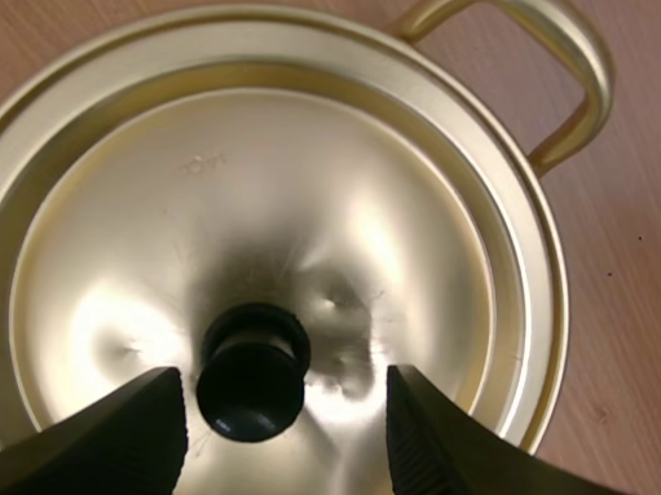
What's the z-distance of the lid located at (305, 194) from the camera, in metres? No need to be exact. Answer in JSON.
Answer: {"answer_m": 0.13}
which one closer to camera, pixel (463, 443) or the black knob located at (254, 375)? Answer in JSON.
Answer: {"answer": "pixel (463, 443)"}
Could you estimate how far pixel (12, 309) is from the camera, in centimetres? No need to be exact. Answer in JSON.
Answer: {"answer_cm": 13}
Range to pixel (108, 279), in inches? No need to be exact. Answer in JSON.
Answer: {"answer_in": 5}
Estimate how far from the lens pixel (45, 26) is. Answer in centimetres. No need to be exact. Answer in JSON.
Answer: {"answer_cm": 18}
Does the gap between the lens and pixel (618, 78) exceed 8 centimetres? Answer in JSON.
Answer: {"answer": true}
